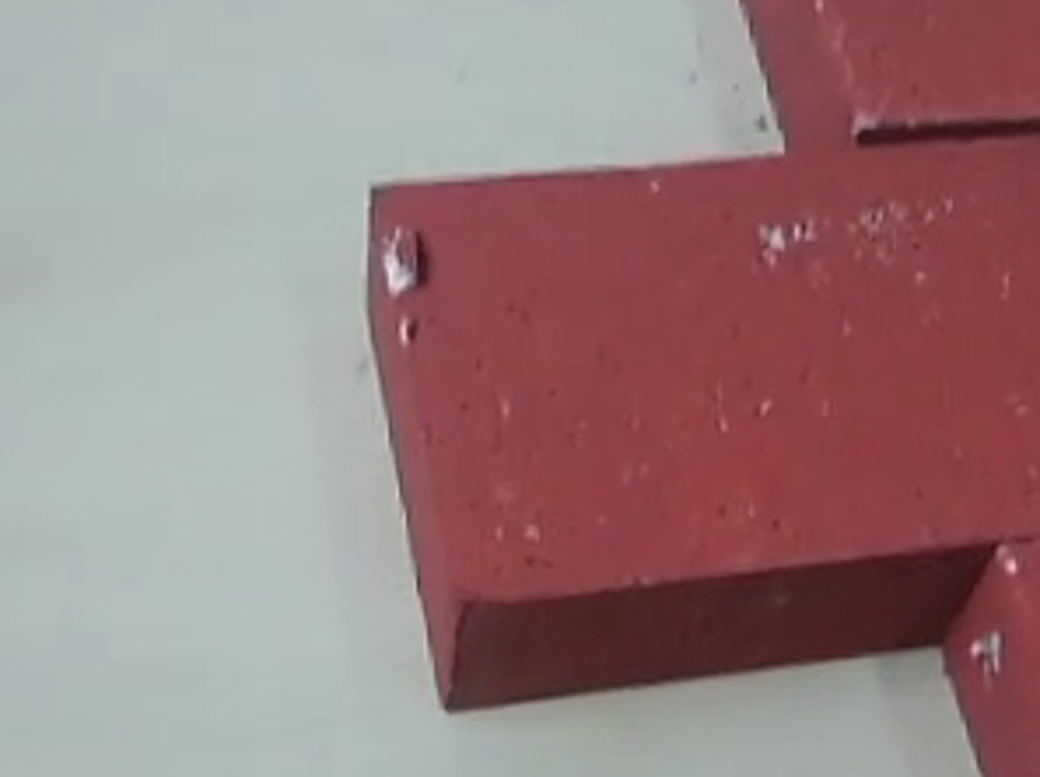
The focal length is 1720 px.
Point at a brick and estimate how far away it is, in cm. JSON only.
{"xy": [726, 418], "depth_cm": 40.0}
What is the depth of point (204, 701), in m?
0.399
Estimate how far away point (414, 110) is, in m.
0.509
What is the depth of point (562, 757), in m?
0.403
